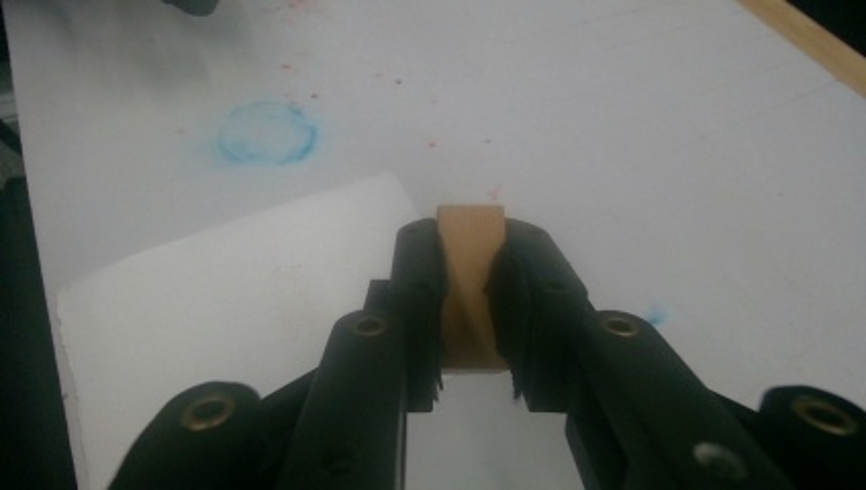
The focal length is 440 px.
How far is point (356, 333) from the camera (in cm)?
7.2
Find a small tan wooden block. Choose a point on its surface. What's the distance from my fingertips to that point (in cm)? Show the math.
Where the fingertips would meet: pixel (467, 278), depth ≈ 11.2 cm
Small tan wooden block: pixel (470, 276), depth ≈ 10.0 cm
Ahead = object depth - fingertip depth = 10.0 - 11.2 = -1.2 cm
Right of the fingertips ≈ 0.0 cm
Down from the fingertips ≈ -0.1 cm
Straight-line distance = √(ahead² + right² + down²) = √((-1.2)² + 0.0² + (-0.1)²) = 1.2 cm
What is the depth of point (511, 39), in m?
0.294
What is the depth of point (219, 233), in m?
0.196
